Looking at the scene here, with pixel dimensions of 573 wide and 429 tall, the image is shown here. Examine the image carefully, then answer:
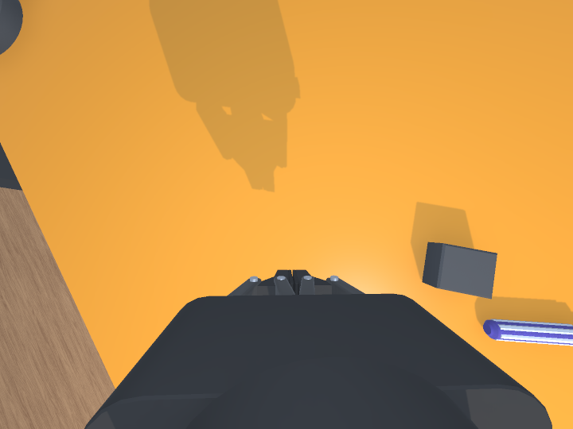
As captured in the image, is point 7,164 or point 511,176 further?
point 7,164

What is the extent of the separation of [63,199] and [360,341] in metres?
0.300

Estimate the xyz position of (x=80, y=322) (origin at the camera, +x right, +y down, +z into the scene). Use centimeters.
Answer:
(-93.6, 49.5, 101.9)

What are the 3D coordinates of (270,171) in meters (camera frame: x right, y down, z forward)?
(-0.015, -0.041, 0.213)

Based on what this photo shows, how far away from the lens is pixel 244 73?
0.732 ft

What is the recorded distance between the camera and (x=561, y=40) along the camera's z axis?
0.204 m

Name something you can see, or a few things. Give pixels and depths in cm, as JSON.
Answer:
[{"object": "screwdriver", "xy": [529, 331], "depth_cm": 17.4}, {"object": "block", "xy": [460, 269], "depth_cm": 17.2}]

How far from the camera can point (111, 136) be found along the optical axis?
227mm

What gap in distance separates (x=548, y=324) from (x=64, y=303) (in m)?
1.532

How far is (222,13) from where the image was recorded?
9.05 inches

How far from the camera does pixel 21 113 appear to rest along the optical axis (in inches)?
9.32

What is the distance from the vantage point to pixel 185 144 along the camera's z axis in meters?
0.221

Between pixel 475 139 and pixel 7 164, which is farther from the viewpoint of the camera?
pixel 7 164

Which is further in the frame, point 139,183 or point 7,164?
point 7,164

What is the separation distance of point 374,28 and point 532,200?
213 millimetres

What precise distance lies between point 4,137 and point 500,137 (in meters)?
0.491

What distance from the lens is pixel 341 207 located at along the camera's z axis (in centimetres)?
20.6

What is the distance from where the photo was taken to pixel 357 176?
0.207m
